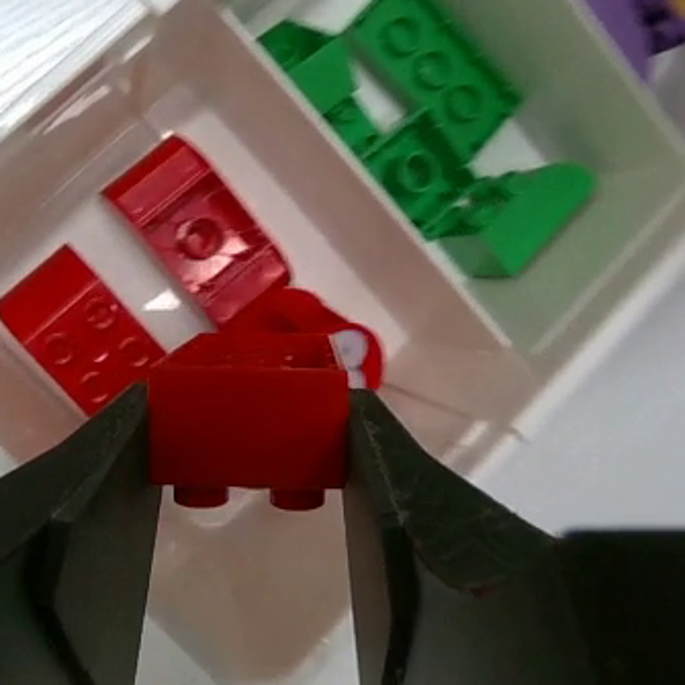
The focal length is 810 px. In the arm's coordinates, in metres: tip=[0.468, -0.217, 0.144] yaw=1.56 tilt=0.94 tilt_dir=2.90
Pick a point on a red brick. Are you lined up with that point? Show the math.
Red brick: at (250, 414)
Where the gripper would land, going straight down: (252, 404)
Gap right in the image ≈ -0.005 m
Gap up in the image ≈ 0.000 m
Image right, in the arm's axes = (cos(yaw), sin(yaw)) = (cos(1.56), sin(1.56)) = (0.011, 1.000)
Image up, in the arm's axes = (-sin(yaw), cos(yaw)) = (-1.000, 0.011)
Move = gap right × image right + gap up × image up = -0.005 × (0.011, 1.000) + 0.000 × (-1.000, 0.011) = (0.000, -0.005) m
Target = tip + move = (0.468, -0.217) + (0.000, -0.005) = (0.468, -0.222) m
Distance to move = √(0.000² + (-0.005)²) = 0.005 m
Lined up (within 0.02 m)? 0.005 < 0.02, so yes
